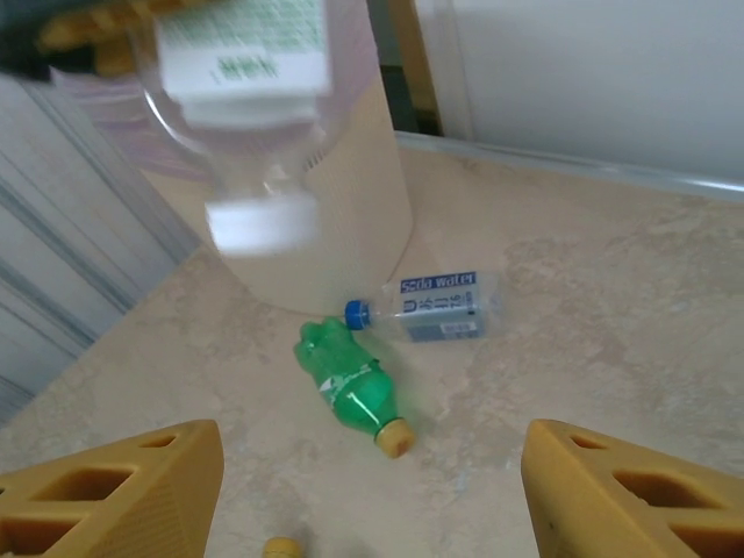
<question>Is the green bottle at pixel 355,388 more than 9.6cm in width? Return a boolean.</question>
<answer>false</answer>
<question>For this image, determine the depth of the bin at pixel 355,197. Roughly is fine.</question>
<answer>45cm</answer>
